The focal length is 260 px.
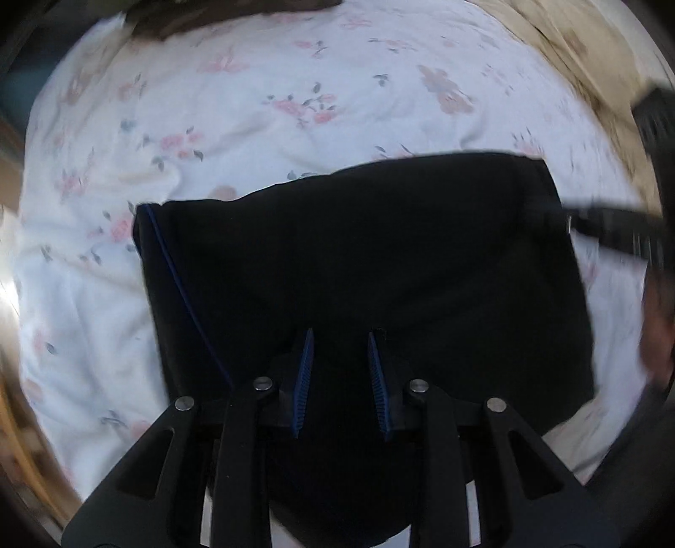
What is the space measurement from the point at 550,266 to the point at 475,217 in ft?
0.246

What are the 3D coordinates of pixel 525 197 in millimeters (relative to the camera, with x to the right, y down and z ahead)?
(134, -53, 147)

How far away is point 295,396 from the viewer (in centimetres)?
7.4

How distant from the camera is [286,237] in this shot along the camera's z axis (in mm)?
118

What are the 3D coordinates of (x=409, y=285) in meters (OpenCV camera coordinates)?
(0.036, 0.007, 0.127)

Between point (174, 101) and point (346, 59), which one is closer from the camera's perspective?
point (174, 101)

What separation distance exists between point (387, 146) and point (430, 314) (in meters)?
0.113

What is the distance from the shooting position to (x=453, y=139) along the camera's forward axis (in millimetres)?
176

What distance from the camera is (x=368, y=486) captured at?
93mm

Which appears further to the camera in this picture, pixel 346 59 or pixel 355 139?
pixel 346 59

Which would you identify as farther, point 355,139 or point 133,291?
point 355,139

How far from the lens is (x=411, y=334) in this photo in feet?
0.404

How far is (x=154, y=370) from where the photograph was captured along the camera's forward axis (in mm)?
105

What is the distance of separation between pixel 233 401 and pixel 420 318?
95 millimetres

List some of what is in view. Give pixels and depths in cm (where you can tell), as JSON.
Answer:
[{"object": "beige blanket", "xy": [569, 55]}, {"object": "black pants", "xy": [379, 261], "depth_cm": 12.6}, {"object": "floral bedsheet", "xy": [252, 105], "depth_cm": 15.1}]

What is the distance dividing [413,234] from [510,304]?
0.253 feet

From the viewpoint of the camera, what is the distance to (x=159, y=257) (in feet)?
0.326

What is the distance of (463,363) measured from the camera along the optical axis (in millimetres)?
121
